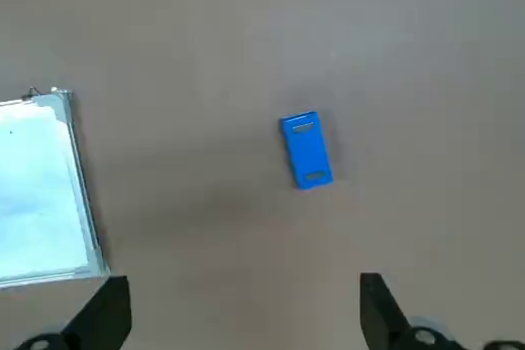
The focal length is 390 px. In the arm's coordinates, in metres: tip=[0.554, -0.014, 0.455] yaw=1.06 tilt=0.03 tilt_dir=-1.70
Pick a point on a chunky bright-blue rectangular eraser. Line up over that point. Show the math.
Chunky bright-blue rectangular eraser: at (301, 128)
Spot straight below the gripper: (273, 138)
Offset right in the image ≈ 0.040 m
Offset up in the image ≈ 0.018 m
Image right, in the arm's axes = (cos(yaw), sin(yaw)) = (cos(1.06), sin(1.06)) = (0.489, 0.872)
Image up, in the arm's axes = (-sin(yaw), cos(yaw)) = (-0.872, 0.489)
Move = offset right · image right + offset up · image up = 0.040 · (0.489, 0.872) + 0.018 · (-0.872, 0.489) = (0.004, 0.044) m
New position = tip + move = (0.554, -0.014) + (0.004, 0.044) = (0.558, 0.030) m
Distance to move = √(0.004² + 0.044²) = 0.044 m
Lined up to begin with (within 0.02 m)? 0.044 ≥ 0.02, so no
